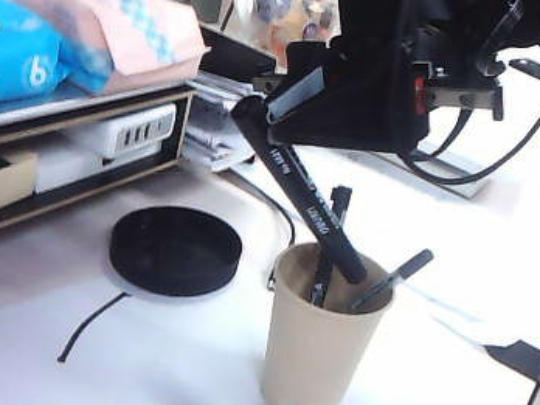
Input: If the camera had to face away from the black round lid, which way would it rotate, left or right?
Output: right
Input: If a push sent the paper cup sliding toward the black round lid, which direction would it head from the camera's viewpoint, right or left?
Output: left
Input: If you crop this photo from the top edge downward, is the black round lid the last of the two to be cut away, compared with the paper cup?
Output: no
